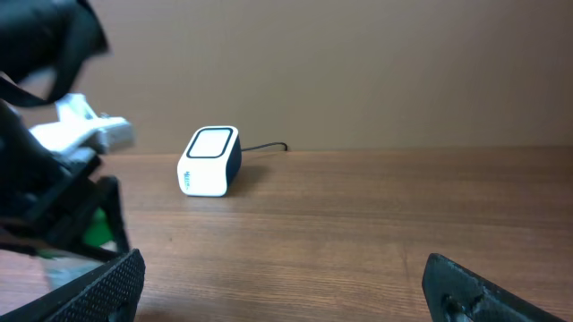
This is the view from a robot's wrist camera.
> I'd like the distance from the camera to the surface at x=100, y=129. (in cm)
It's roughly 24.4 centimeters from the lens.
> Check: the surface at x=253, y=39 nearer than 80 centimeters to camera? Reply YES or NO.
YES
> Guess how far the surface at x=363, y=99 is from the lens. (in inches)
Roughly 22.4 inches from the viewpoint.
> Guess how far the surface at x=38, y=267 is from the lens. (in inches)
The surface at x=38, y=267 sits about 14.9 inches away.
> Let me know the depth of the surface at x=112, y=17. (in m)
It's 0.572 meters away.
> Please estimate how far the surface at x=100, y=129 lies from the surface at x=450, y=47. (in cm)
I'd say 54.5 centimeters.
